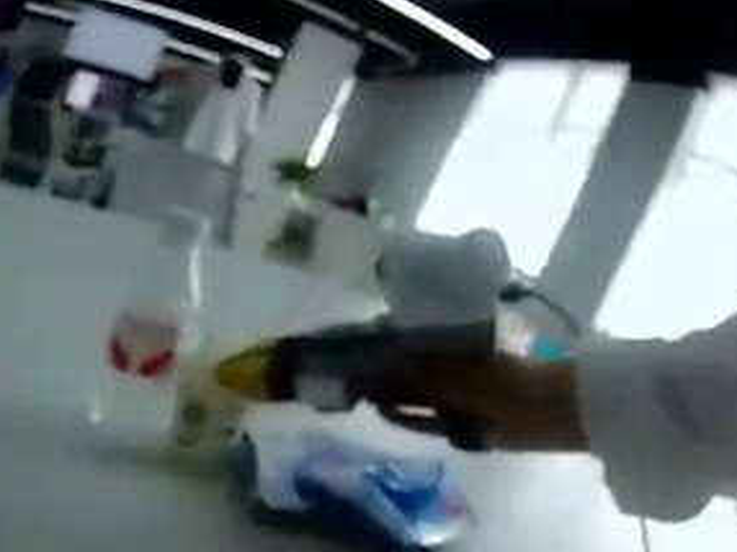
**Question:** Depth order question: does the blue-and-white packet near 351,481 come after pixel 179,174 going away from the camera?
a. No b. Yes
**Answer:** a. No

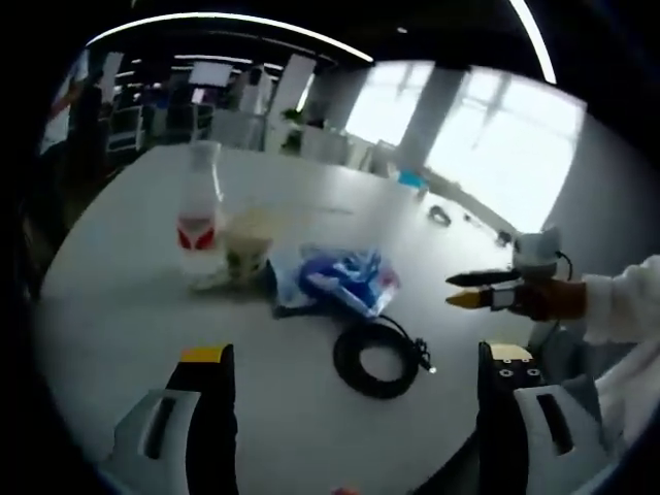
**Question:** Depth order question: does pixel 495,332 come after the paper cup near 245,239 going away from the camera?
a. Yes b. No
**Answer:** a. Yes

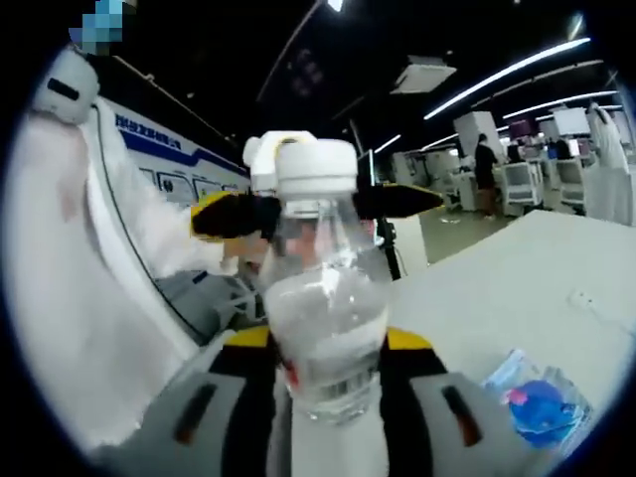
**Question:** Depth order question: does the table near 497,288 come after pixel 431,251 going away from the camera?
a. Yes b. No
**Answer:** b. No

